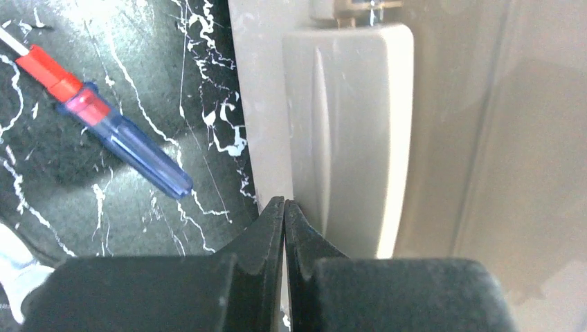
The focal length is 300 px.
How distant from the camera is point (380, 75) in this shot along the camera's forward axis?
3.48 inches

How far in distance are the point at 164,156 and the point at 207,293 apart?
15.9cm

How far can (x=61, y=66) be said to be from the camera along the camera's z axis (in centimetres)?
14.2

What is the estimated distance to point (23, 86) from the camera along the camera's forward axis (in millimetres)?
136

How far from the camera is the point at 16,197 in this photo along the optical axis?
14.7 cm

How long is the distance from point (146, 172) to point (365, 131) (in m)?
0.128

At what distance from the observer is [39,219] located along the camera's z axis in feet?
0.513

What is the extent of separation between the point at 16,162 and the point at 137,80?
70mm

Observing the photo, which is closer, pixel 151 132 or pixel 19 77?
pixel 19 77

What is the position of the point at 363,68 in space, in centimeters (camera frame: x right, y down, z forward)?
(2.3, -3.1, 9.1)

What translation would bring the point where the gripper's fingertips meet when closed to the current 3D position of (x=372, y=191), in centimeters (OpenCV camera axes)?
(3.1, -1.0, -4.7)

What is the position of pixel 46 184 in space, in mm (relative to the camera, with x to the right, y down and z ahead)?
(-126, 8, 153)

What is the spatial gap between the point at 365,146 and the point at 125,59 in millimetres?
137

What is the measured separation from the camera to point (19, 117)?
5.46 inches

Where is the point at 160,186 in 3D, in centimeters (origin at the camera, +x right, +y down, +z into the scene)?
(-7.5, 1.0, 17.6)

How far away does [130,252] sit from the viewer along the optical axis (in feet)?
0.633

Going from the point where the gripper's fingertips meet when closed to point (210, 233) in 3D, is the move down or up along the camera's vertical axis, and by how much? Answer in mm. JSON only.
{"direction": "down", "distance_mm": 31}

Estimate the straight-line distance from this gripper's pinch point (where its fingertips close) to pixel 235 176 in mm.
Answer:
85

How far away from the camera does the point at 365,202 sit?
4.16 inches

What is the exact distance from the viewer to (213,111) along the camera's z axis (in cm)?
19.8

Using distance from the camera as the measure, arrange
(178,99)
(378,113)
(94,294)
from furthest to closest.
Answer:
(178,99) → (378,113) → (94,294)

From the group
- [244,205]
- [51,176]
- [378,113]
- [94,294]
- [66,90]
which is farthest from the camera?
[244,205]

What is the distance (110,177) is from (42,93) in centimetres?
5.3

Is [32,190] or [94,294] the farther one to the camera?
[32,190]

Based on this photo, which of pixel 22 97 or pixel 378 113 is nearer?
pixel 378 113

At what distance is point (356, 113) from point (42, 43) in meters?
0.146

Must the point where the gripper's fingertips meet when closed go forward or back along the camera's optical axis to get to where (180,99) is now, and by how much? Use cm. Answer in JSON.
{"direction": "forward", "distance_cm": 3.3}
